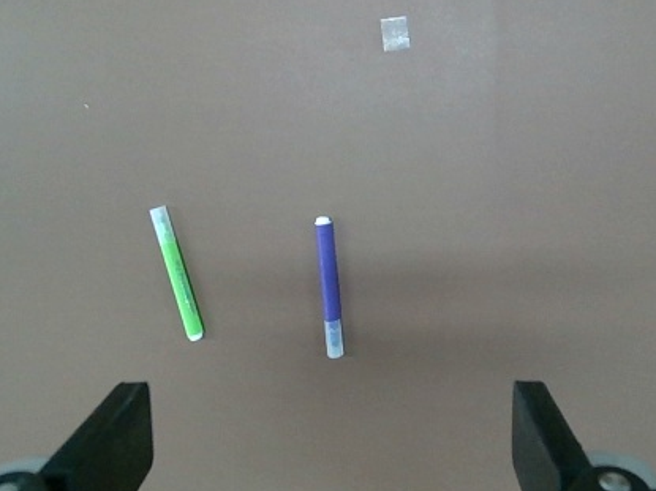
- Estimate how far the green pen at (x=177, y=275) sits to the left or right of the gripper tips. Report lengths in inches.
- Left by 6.8 in
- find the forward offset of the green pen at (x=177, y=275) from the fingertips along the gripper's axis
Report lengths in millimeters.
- 404 mm
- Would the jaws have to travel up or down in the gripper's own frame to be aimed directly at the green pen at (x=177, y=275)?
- Down
